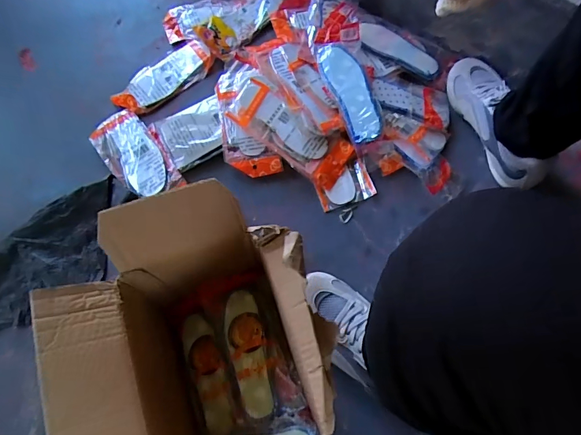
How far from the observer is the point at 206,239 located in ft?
1.361

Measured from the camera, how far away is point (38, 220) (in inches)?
23.87

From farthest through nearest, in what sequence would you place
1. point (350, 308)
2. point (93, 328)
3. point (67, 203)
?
point (67, 203), point (350, 308), point (93, 328)

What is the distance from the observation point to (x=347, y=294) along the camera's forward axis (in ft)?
1.787

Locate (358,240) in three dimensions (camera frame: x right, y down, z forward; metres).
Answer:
(0.108, 0.036, 0.617)

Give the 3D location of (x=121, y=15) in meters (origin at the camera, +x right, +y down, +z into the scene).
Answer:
(-0.338, -0.404, 0.778)

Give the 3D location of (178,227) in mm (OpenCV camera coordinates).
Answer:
(-114, 10, 397)

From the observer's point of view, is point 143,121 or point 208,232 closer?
point 208,232

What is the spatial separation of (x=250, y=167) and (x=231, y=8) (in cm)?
35.2

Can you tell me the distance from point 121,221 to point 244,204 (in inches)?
10.44

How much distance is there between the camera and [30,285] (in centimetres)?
59.3

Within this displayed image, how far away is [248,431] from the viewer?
0.474 metres

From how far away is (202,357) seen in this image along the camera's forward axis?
0.529 m

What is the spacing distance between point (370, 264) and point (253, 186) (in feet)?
0.742

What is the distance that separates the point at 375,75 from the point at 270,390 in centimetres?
54.0

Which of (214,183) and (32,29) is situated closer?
(214,183)

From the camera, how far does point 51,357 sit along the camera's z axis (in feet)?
1.151

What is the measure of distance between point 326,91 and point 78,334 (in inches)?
20.18

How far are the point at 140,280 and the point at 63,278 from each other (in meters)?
0.236

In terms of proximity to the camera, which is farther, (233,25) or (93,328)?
(233,25)

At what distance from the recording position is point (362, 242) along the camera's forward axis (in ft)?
2.019

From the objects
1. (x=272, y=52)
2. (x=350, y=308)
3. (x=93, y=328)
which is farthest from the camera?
(x=272, y=52)

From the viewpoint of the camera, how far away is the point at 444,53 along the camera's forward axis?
70.8cm
